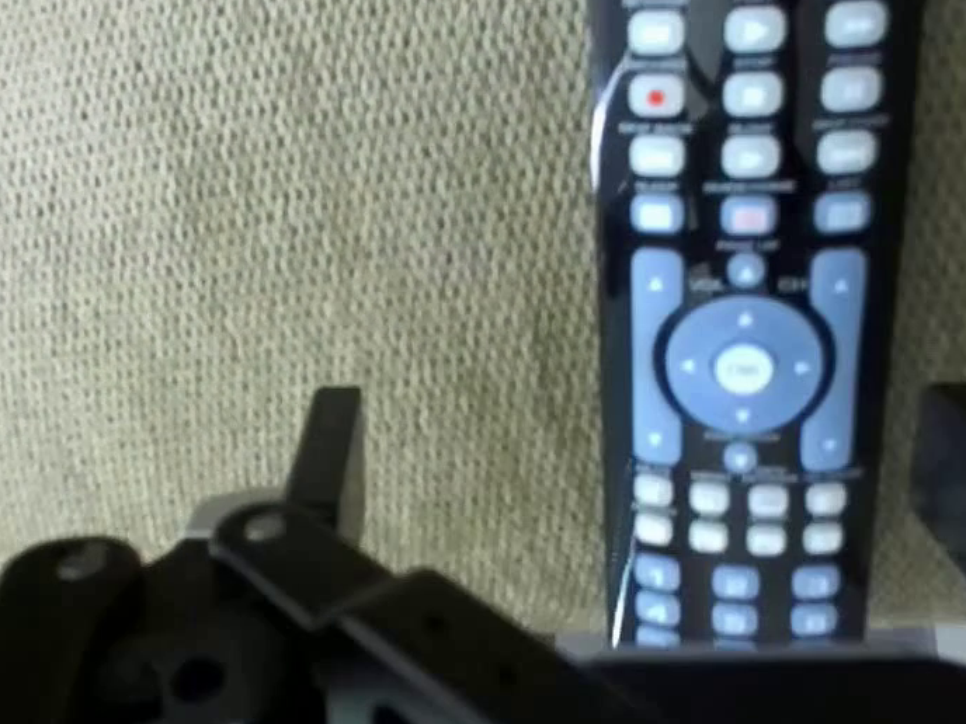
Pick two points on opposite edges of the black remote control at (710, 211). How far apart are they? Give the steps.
Physical size ~ 4.7 cm
Edge pixels: (598, 211), (902, 211)
Size in the image = 902 - 598 = 304 px
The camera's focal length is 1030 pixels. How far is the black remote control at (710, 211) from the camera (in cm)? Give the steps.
Depth = focal length * physical size / size in the image = 1030 * 4.7 / 304 = 15.9 cm
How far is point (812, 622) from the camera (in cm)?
18.8
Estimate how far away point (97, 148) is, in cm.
22.6
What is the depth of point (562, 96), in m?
0.194
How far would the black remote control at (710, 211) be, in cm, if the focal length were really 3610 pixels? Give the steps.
Depth = focal length * physical size / size in the image = 3610 * 4.7 / 304 = 55.8 cm
